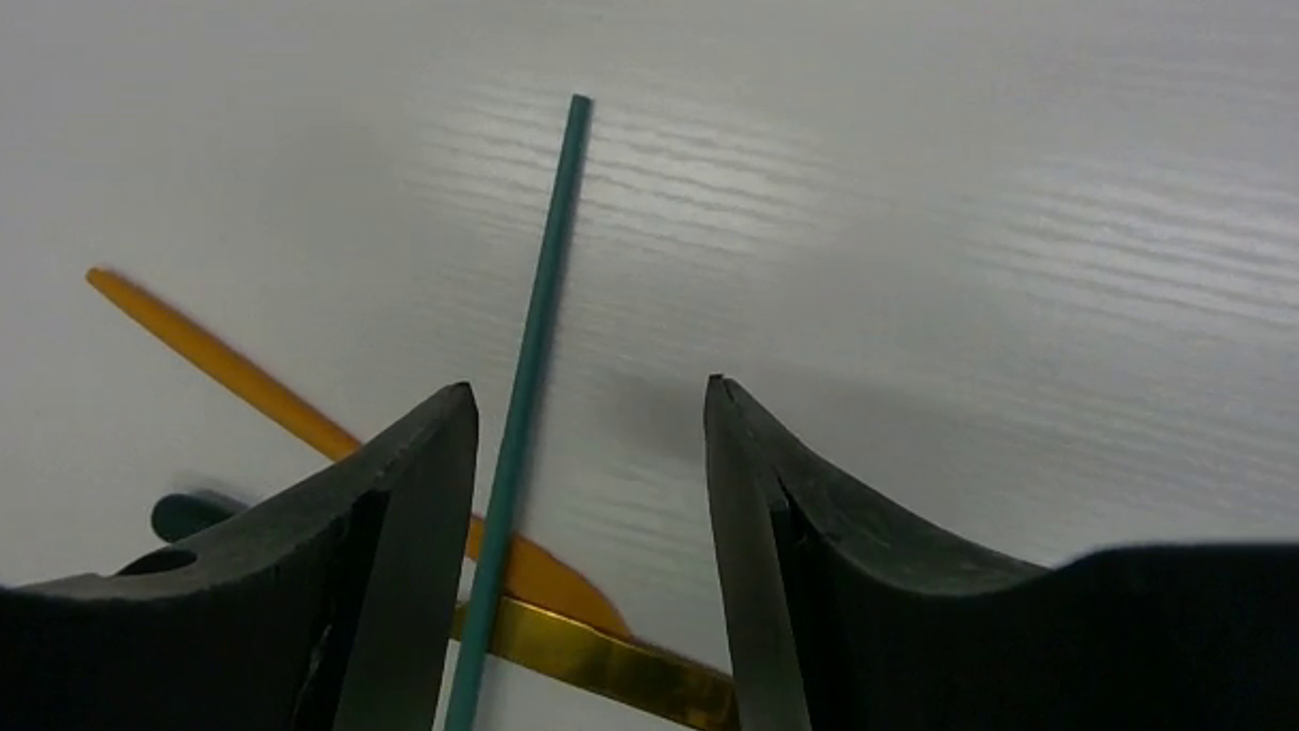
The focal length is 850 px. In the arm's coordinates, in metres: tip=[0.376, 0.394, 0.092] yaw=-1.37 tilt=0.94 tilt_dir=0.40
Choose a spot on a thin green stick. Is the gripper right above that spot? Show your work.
Thin green stick: pixel (541, 304)
Where the gripper would land: (658, 379)
Error right in the image ≈ -0.028 m
Error up in the image ≈ 0.018 m
Image right, in the arm's axes = (cos(yaw), sin(yaw)) = (cos(-1.37), sin(-1.37)) = (0.199, -0.980)
Image up, in the arm's axes = (-sin(yaw), cos(yaw)) = (0.980, 0.199)
Move = error right × image right + error up × image up = -0.028 × (0.199, -0.980) + 0.018 × (0.980, 0.199) = (0.012, 0.031) m
Target = tip + move = (0.376, 0.394) + (0.012, 0.031) = (0.388, 0.425) m
Length of the move = √(0.012² + 0.031²) = 0.033 m
Lined up (within 0.02 m)? 0.033 ≥ 0.02, so no
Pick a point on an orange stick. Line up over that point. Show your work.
Orange stick: pixel (210, 338)
Where the gripper would land: (658, 379)
Error right in the image ≈ -0.125 m
Error up in the image ≈ 0.010 m
Image right, in the arm's axes = (cos(yaw), sin(yaw)) = (cos(-1.37), sin(-1.37)) = (0.199, -0.980)
Image up, in the arm's axes = (-sin(yaw), cos(yaw)) = (0.980, 0.199)
Move = error right × image right + error up × image up = -0.125 × (0.199, -0.980) + 0.010 × (0.980, 0.199) = (-0.015, 0.124) m
Target = tip + move = (0.376, 0.394) + (-0.015, 0.124) = (0.361, 0.518) m
Length of the move = √((-0.015)² + 0.124²) = 0.125 m
Lined up to begin with (within 0.02 m)? 0.125 ≥ 0.02, so no
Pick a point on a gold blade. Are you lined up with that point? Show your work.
Gold blade: pixel (595, 659)
Where the gripper would land: (658, 379)
Error right in the image ≈ -0.017 m
Error up in the image ≈ -0.069 m
Image right, in the arm's axes = (cos(yaw), sin(yaw)) = (cos(-1.37), sin(-1.37)) = (0.199, -0.980)
Image up, in the arm's axes = (-sin(yaw), cos(yaw)) = (0.980, 0.199)
Move = error right × image right + error up × image up = -0.017 × (0.199, -0.980) + (-0.069) × (0.980, 0.199) = (-0.071, 0.003) m
Target = tip + move = (0.376, 0.394) + (-0.071, 0.003) = (0.305, 0.397) m
Length of the move = √((-0.071)² + 0.003²) = 0.071 m
Lined up (within 0.02 m)? 0.071 ≥ 0.02, so no
